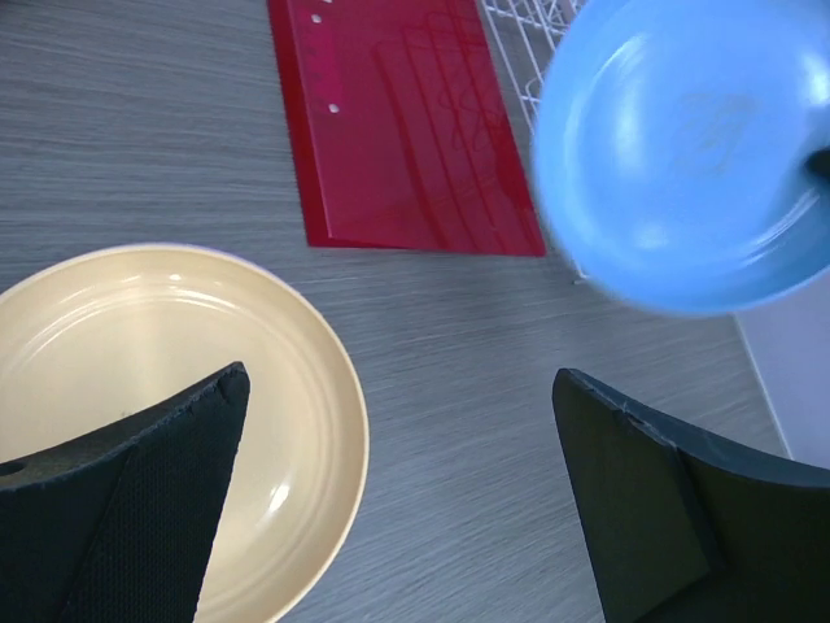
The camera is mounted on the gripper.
Query: If this photo were flipped top-to-bottom, on which side would the light blue plate at [684, 110] appear, left or right?
Result: right
Query: If the image were rotated 180 degrees, which side would the light blue plate at [684, 110] be on, left or right?
Result: left
